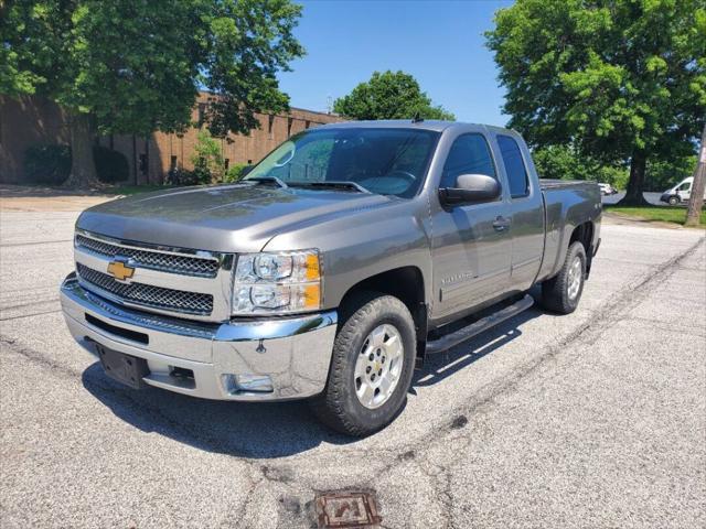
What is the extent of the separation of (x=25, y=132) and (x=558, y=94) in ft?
91.9

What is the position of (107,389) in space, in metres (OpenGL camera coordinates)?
(-1.73, -0.88, -3.95)

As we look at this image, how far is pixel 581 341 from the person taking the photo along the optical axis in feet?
18.2

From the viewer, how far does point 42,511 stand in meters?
2.60

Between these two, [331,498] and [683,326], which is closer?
[331,498]

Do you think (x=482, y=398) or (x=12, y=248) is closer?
(x=482, y=398)

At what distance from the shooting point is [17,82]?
65.6 ft

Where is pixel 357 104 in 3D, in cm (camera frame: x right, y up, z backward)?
(45, 1464, -5106)

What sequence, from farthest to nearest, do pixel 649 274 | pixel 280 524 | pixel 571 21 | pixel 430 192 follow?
pixel 571 21
pixel 649 274
pixel 430 192
pixel 280 524

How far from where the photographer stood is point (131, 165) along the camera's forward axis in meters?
35.2

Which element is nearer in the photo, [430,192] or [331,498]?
[331,498]

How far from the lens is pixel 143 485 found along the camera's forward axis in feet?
9.27

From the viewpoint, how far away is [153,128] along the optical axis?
24672 millimetres

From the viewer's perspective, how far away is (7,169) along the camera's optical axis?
29484 mm

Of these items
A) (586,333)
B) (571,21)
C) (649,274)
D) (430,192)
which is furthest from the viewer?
(571,21)

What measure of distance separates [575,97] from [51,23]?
2198cm

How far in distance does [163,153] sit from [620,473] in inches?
1490

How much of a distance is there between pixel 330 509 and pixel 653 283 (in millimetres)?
7725

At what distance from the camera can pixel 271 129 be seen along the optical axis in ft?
150

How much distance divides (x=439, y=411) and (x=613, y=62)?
1092 inches

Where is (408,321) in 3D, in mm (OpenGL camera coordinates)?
(349, -356, -3506)

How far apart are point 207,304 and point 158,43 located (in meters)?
21.6

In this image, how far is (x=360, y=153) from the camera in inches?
167
